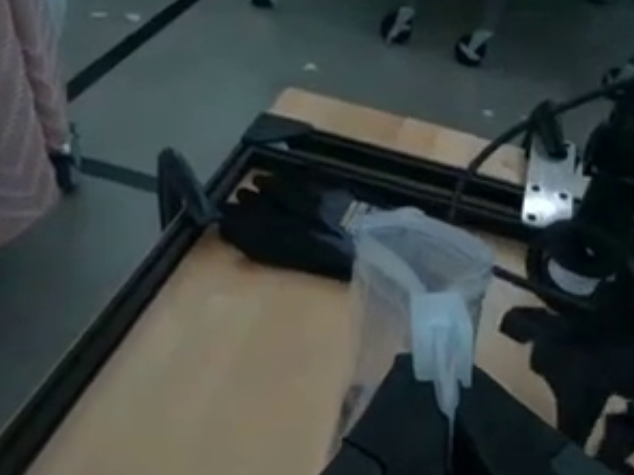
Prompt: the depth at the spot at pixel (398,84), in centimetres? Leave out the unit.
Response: 255.8

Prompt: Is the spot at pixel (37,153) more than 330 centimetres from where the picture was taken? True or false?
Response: false

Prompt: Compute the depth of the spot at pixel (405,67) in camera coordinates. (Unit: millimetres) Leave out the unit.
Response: 2670

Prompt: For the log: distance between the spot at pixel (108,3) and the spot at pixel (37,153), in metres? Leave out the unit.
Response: 1.691

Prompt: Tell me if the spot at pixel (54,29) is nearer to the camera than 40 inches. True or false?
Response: false

